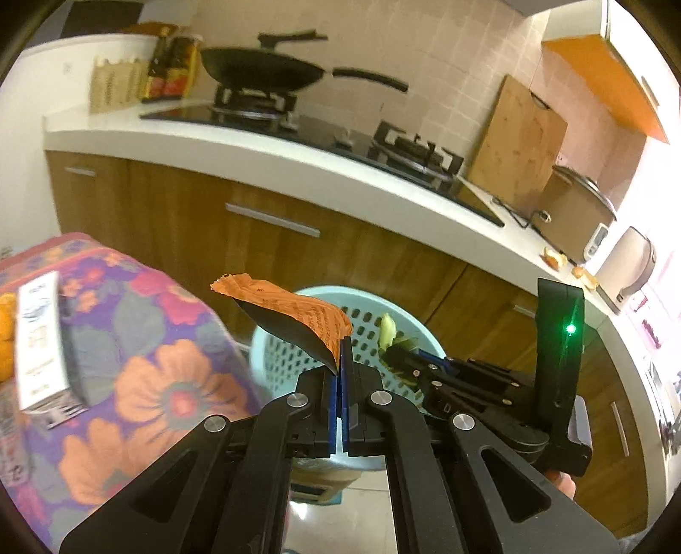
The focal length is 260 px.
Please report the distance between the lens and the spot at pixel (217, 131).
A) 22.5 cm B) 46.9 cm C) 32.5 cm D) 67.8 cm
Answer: C
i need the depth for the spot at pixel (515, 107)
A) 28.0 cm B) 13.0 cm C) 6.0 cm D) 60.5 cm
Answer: D
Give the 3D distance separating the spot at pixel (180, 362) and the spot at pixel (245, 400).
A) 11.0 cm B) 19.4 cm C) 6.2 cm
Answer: C
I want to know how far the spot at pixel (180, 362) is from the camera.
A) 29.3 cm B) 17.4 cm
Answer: B
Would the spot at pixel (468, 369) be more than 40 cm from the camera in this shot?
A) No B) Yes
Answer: A
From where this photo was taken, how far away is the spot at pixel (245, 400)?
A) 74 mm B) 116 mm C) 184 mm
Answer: C
